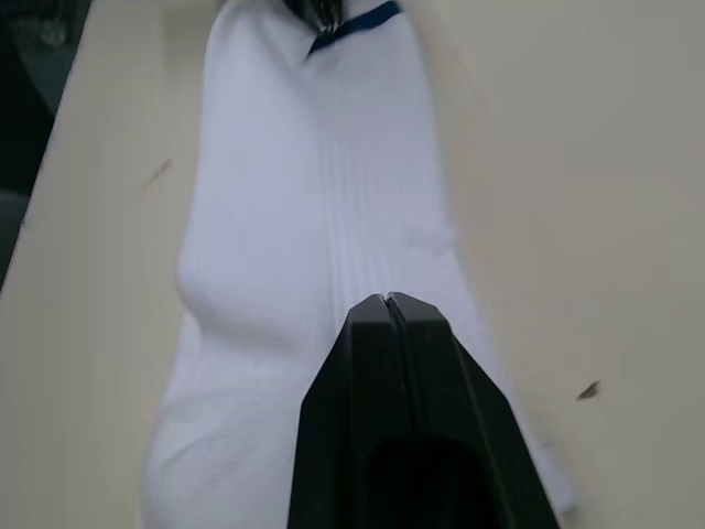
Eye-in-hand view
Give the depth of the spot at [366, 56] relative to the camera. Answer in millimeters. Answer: 160 mm
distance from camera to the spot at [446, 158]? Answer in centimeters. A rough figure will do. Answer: 14 cm
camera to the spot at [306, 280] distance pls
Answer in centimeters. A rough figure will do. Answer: 12 cm
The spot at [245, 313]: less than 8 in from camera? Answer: yes
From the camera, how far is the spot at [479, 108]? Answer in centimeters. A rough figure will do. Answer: 16 cm
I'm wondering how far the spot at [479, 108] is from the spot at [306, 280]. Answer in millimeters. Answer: 94 mm
